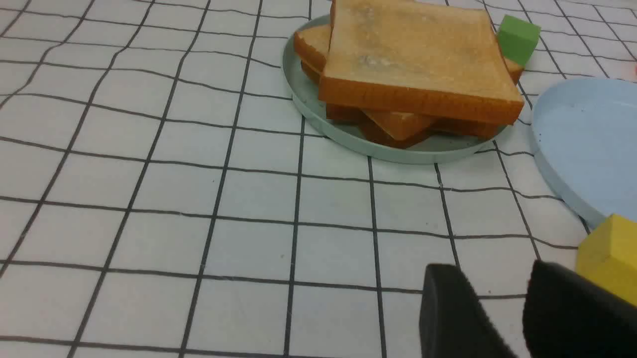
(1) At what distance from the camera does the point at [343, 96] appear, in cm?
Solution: 28 centimetres
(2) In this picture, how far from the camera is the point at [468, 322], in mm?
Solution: 89 millimetres
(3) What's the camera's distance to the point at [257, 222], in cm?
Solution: 26 centimetres
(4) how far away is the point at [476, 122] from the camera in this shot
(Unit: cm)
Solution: 30 centimetres
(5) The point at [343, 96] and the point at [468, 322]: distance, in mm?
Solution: 207 millimetres
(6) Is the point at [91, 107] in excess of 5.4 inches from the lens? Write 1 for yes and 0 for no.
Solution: 1
